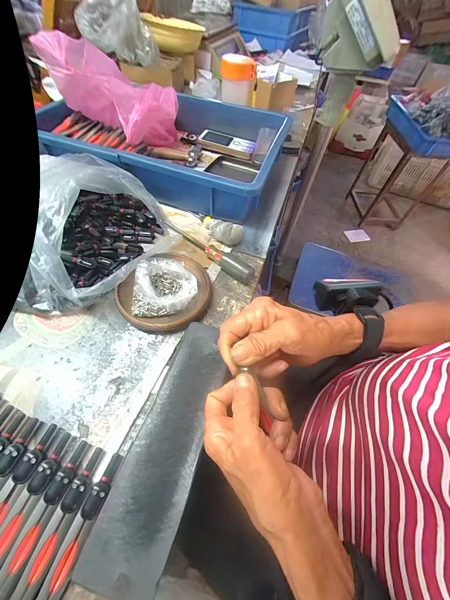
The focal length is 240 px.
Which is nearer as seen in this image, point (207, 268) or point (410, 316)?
point (410, 316)

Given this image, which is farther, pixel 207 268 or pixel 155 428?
pixel 207 268

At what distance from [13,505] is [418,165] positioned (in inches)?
84.16

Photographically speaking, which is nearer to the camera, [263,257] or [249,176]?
[263,257]

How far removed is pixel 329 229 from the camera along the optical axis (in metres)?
1.451

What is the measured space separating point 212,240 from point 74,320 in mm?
220

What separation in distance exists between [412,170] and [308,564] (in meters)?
2.054

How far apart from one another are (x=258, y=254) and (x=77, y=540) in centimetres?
34.9

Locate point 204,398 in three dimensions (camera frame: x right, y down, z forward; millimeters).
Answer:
(-20, 97, 239)

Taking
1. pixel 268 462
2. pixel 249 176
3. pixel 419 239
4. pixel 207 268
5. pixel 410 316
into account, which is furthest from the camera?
pixel 419 239

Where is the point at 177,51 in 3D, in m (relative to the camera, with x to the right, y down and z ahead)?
(-0.143, -0.752, 0.742)

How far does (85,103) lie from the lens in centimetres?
42.4

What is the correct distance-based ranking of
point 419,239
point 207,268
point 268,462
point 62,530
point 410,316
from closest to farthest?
point 268,462 < point 62,530 < point 410,316 < point 207,268 < point 419,239

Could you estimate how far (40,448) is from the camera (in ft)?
0.680

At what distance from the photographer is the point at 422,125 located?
1005mm

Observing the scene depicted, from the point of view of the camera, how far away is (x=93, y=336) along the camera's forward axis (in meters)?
0.281

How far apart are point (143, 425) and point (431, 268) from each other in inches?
63.57

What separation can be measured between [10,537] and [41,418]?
0.081 metres

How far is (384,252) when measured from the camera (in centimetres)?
137.9

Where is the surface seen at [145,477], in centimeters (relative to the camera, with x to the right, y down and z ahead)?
(-6.5, 14.5, 20.0)

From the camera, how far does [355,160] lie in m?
1.915

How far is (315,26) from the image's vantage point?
121.0cm

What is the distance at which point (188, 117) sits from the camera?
532 mm
